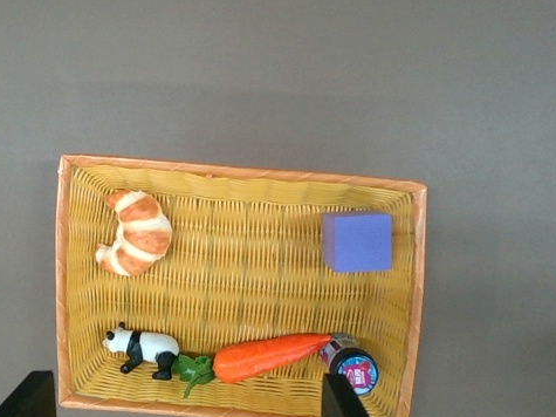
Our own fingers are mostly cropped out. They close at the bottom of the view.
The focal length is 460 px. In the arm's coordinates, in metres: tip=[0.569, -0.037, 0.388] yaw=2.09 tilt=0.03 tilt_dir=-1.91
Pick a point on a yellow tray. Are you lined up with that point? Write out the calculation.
Yellow tray: pixel (242, 173)
Going straight down, the gripper lands at: (215, 259)
Error right in the image ≈ 0.033 m
Error up in the image ≈ 0.100 m
Image right, in the arm's axes = (cos(yaw), sin(yaw)) = (cos(2.09), sin(2.09)) = (-0.496, 0.868)
Image up, in the arm's axes = (-sin(yaw), cos(yaw)) = (-0.868, -0.496)
Move = error right · image right + error up · image up = 0.033 · (-0.496, 0.868) + 0.100 · (-0.868, -0.496) = (-0.103, -0.021) m
Target = tip + move = (0.569, -0.037) + (-0.103, -0.021) = (0.466, -0.058) m
Length of the move = √((-0.103)² + (-0.021)²) = 0.105 m
Lined up (within 0.02 m)? 0.105 ≥ 0.02, so no
